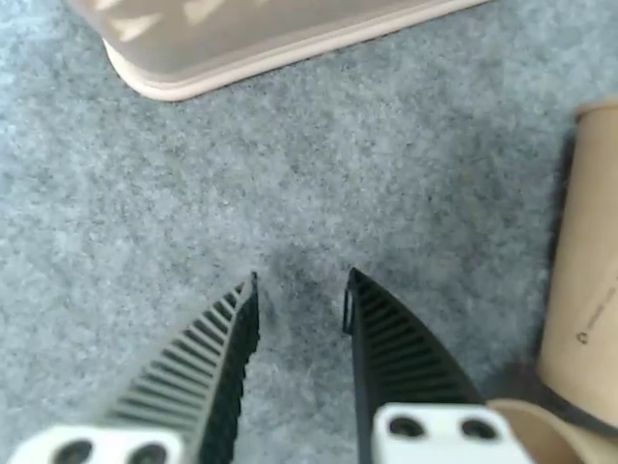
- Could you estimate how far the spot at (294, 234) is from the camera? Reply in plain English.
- Measured from the camera, the spot at (294, 234) is 5.8 inches away.
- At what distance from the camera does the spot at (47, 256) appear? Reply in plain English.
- The spot at (47, 256) has a depth from the camera of 5.5 inches.
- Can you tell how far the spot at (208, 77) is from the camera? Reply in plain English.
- The camera is separated from the spot at (208, 77) by 5.6 inches.
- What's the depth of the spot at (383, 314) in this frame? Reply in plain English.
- Looking through the camera, the spot at (383, 314) is about 4.4 inches away.
